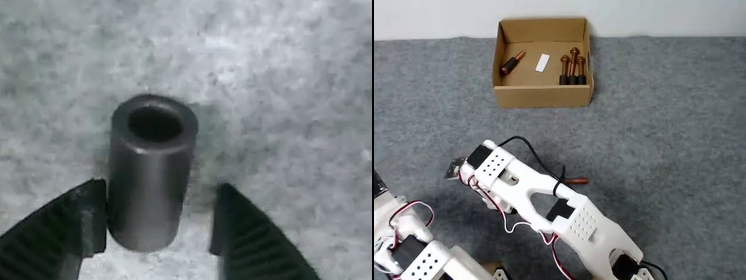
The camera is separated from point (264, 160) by 11.5 centimetres.
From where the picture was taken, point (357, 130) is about 10.8 centimetres away.
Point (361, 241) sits 13.4 centimetres from the camera.
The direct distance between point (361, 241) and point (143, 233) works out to 6.2 centimetres.
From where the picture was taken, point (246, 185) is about 12.1 centimetres away.
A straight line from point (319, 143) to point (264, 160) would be 1.3 centimetres long.
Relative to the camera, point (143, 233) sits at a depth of 10.8 centimetres.
